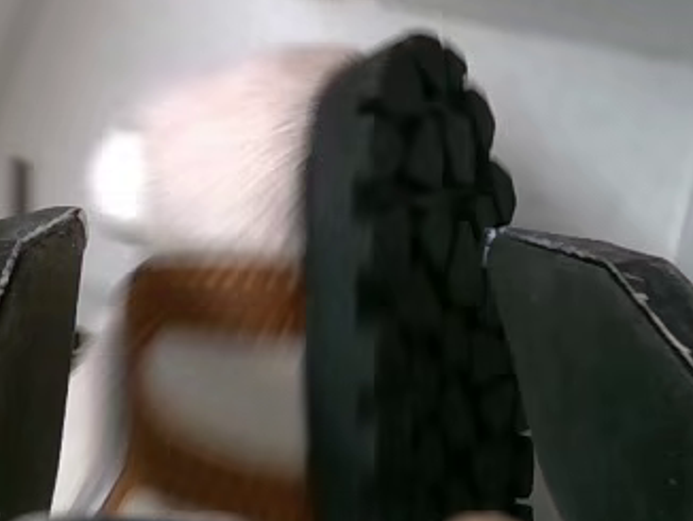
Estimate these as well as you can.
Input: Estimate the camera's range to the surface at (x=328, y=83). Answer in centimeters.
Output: 12.4 centimeters, roughly.
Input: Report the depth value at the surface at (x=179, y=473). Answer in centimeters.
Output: Roughly 11.5 centimeters.
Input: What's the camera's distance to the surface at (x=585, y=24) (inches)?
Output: 6.7 inches.
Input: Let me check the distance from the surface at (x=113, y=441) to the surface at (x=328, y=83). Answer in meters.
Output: That's roughly 0.061 meters.
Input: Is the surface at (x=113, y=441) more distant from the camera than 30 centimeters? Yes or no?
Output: no
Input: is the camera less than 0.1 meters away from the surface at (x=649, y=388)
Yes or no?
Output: yes
